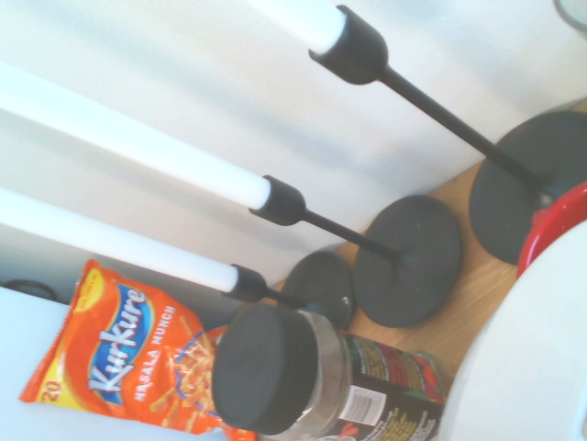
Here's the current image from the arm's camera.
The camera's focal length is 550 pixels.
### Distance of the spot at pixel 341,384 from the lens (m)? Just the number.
0.278

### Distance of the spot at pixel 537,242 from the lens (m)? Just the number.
0.262

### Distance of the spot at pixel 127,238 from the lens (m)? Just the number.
0.373

